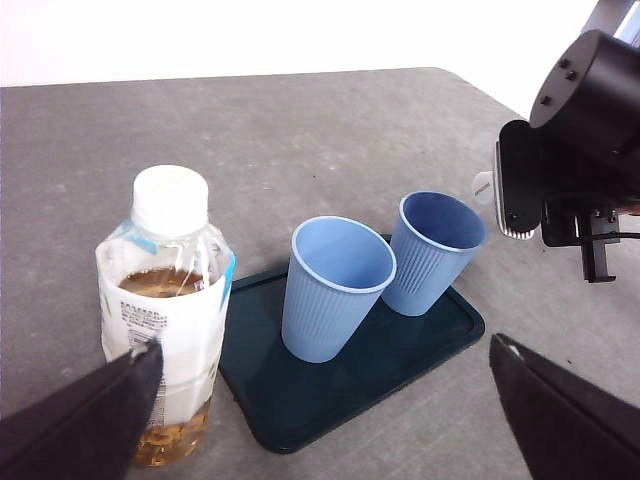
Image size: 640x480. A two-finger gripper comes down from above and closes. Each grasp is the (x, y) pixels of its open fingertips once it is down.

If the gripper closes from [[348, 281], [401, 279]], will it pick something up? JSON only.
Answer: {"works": true}

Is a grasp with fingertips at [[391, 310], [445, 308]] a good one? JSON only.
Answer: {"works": false, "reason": "finger_hits_object"}

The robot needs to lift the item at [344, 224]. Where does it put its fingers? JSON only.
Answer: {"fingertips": [[279, 257], [372, 321]]}

